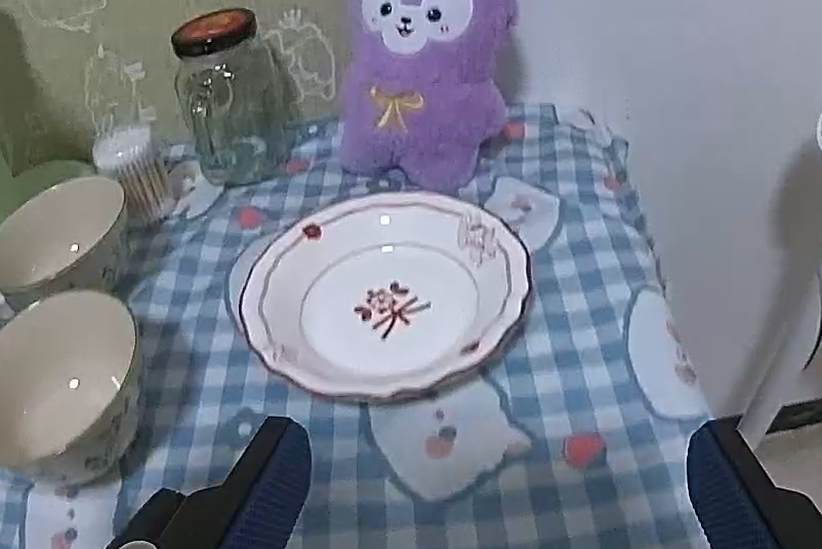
To land on the purple plush toy, should the white red-trimmed plate near (379,298) move up or down on screen?
=> up
Is the white red-trimmed plate near (379,298) narrow enough for a 0.09 metres grip? Yes or no?
=> no
